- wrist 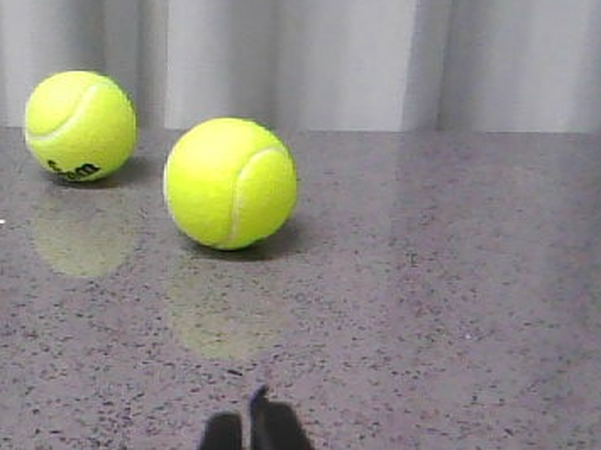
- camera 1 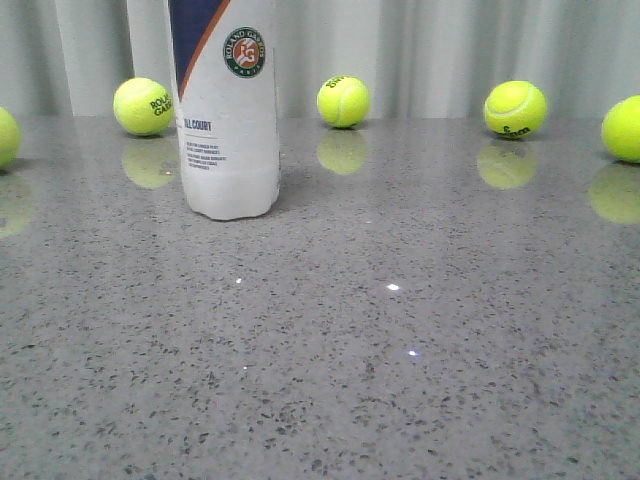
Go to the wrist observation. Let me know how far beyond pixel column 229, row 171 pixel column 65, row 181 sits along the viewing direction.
Around 4.5 in
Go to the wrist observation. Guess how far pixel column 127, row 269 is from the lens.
Around 15.7 in
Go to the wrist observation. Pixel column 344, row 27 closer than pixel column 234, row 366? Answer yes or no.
No
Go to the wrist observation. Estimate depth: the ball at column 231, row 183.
Around 15.7 in
